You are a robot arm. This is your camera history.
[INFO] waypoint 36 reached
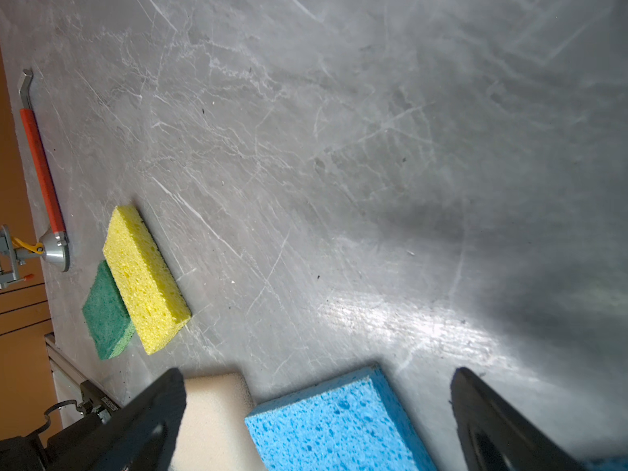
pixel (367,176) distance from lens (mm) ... 139
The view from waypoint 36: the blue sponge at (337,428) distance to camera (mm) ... 157
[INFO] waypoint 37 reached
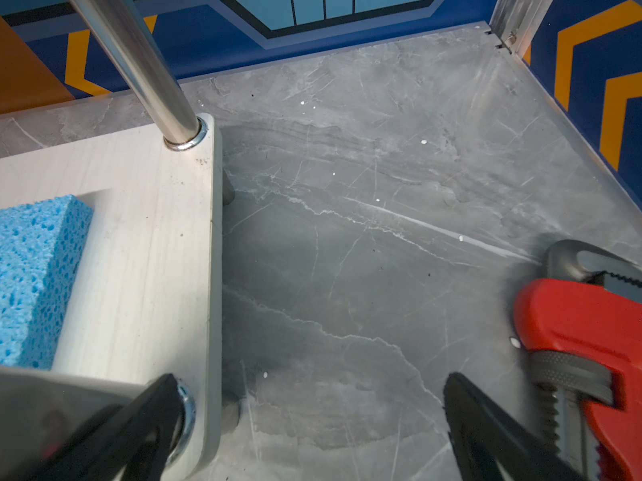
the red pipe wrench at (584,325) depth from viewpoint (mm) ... 150
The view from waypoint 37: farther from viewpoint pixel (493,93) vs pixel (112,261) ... pixel (493,93)
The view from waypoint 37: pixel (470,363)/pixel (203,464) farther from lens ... pixel (470,363)
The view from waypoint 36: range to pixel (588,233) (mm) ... 97
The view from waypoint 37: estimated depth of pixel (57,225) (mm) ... 140
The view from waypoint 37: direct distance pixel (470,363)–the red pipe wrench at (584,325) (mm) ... 60
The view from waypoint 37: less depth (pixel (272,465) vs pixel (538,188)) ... pixel (272,465)
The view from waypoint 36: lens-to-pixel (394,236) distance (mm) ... 136
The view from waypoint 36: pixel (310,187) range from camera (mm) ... 159
